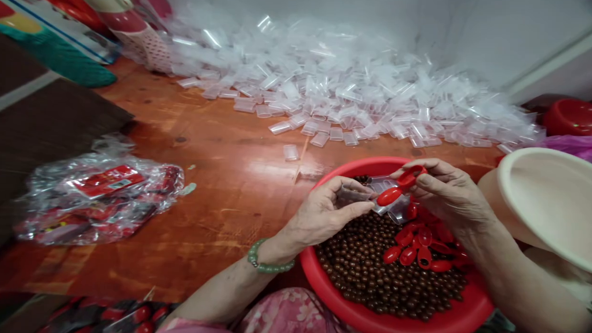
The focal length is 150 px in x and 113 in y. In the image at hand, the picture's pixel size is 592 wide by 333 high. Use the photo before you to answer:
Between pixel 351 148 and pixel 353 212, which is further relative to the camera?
pixel 351 148

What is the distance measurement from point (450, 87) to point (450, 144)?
0.249m

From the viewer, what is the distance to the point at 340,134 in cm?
42.4

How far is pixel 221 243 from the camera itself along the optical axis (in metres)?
0.342

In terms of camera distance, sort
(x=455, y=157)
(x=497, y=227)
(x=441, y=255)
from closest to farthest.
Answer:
1. (x=497, y=227)
2. (x=441, y=255)
3. (x=455, y=157)

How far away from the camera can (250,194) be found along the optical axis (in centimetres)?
38.0

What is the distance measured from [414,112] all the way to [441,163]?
1.342 feet

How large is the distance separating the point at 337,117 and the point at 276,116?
17.9cm

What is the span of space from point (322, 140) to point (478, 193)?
344 millimetres

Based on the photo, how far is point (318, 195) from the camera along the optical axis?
0.176 m

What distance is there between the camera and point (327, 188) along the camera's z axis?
0.181 m

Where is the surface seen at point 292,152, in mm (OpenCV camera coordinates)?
(-6, -47, 408)

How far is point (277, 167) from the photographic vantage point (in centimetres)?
40.3

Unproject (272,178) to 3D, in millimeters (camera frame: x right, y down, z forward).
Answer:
(-53, 38, 390)

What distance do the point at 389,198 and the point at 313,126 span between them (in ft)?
1.157

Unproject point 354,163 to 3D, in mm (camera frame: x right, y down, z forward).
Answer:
(107, -9, 265)

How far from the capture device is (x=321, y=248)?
23.1cm

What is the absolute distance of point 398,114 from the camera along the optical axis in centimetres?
41.8

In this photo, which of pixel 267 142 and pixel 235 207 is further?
pixel 267 142

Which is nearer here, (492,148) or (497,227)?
(497,227)

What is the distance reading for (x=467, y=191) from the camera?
4.92 inches

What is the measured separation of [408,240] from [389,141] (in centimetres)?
34.0

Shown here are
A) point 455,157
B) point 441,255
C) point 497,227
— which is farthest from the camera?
point 455,157
